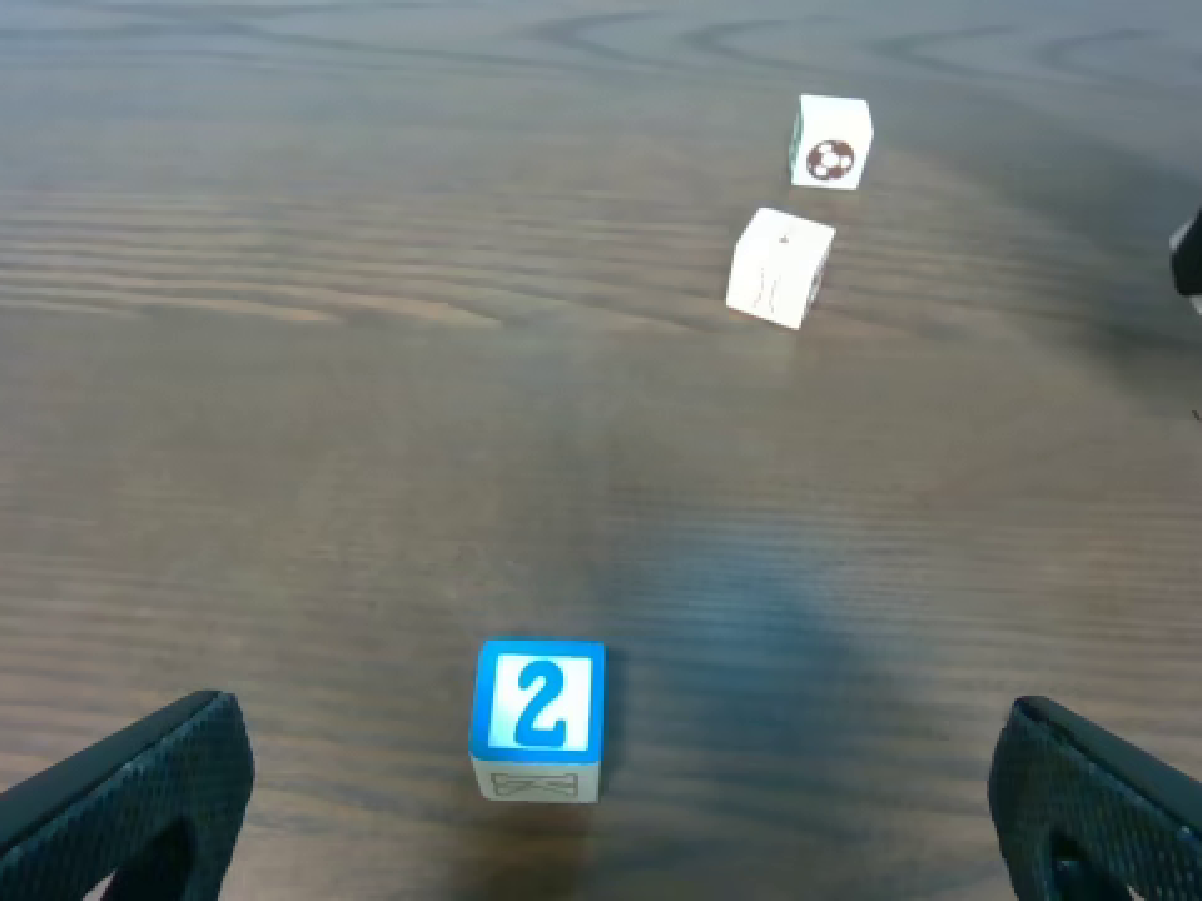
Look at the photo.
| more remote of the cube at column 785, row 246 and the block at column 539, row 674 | The cube. |
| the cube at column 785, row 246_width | 1.3 inches. |
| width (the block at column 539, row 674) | 1.1 inches. |
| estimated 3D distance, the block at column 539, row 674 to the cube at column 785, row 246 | 7.2 inches. |
